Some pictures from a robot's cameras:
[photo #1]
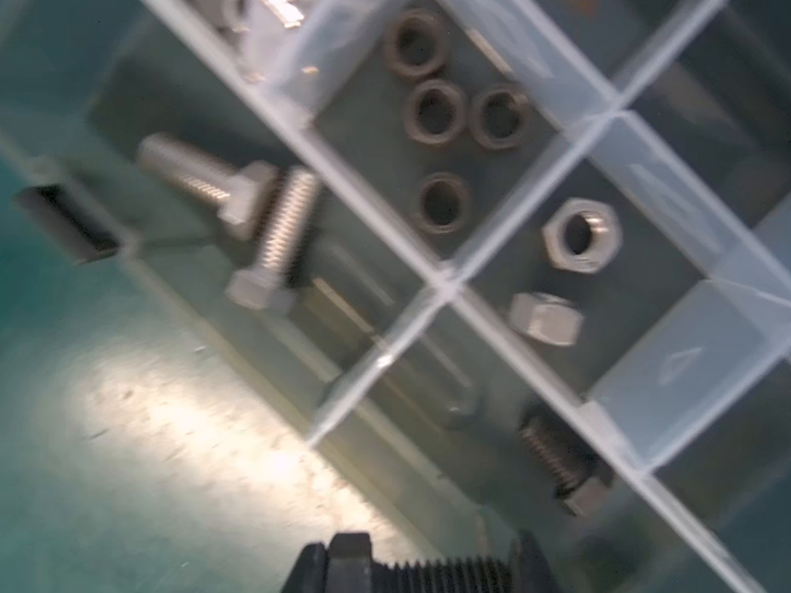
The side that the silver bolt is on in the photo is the left.
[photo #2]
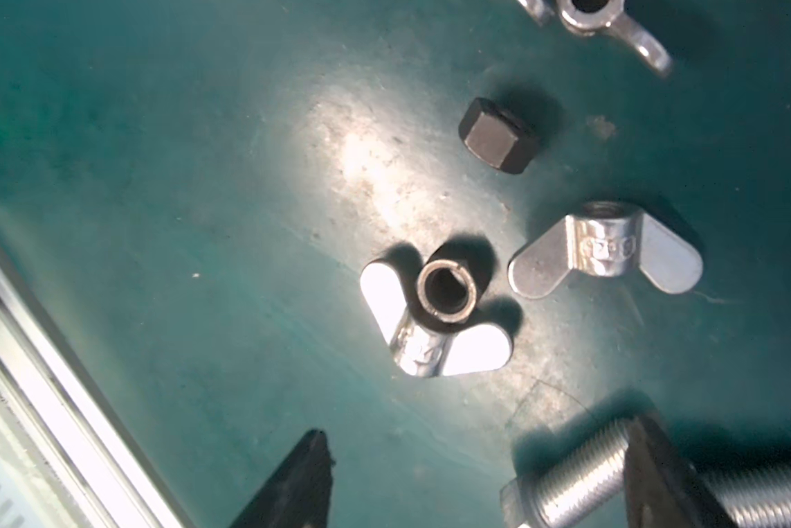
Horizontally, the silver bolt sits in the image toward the right.
